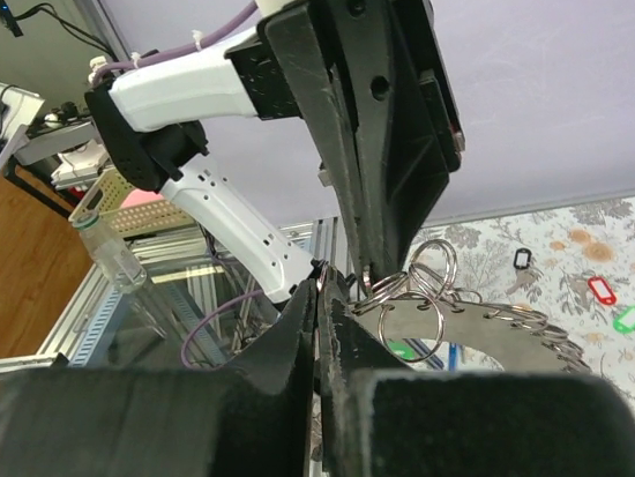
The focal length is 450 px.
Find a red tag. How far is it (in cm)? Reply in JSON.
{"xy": [606, 296], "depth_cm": 59.9}
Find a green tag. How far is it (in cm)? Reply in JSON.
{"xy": [634, 317], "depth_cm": 56.7}
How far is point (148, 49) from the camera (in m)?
0.699
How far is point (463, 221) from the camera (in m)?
0.787
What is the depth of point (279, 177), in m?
0.835
